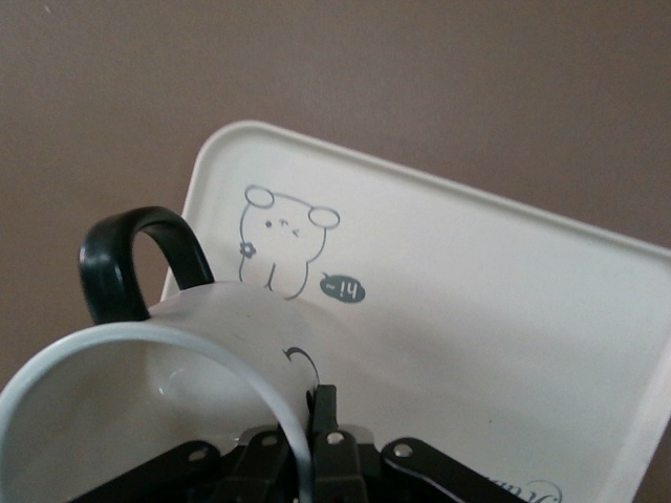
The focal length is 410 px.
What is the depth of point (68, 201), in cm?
25.6
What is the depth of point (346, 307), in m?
0.249
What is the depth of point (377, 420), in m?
0.256
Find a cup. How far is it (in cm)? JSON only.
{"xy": [201, 392], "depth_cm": 20.2}
